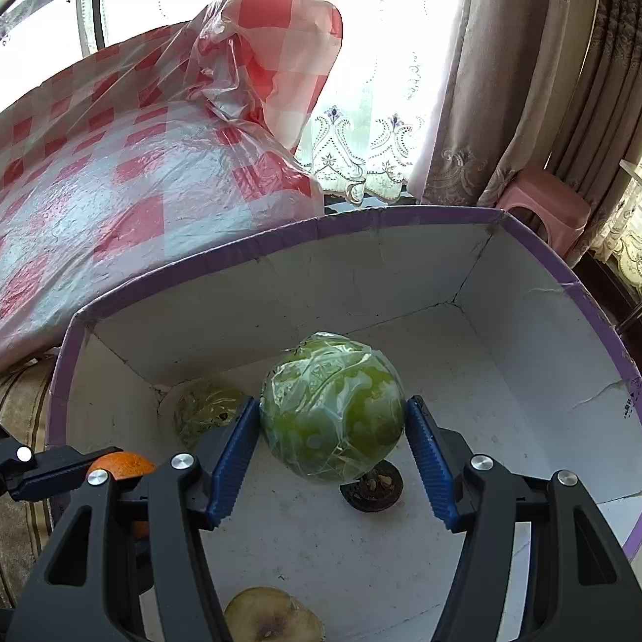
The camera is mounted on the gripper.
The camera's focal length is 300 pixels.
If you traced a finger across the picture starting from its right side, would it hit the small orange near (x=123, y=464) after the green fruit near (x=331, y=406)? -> yes
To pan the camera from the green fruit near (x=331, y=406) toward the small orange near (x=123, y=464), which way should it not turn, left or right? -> right
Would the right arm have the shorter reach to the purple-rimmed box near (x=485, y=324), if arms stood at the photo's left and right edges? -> yes
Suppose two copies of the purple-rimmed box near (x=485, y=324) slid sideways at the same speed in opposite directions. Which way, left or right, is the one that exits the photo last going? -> left
